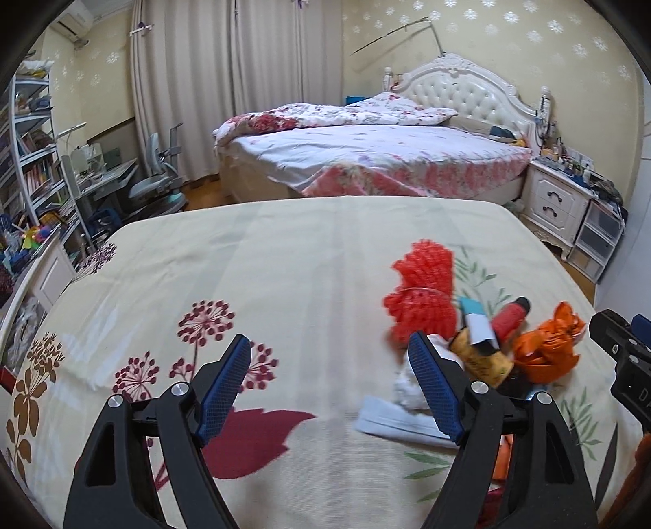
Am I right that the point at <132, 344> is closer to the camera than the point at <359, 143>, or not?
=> yes
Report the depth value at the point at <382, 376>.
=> 15.9 centimeters
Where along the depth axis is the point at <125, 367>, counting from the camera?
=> 15.5 centimeters
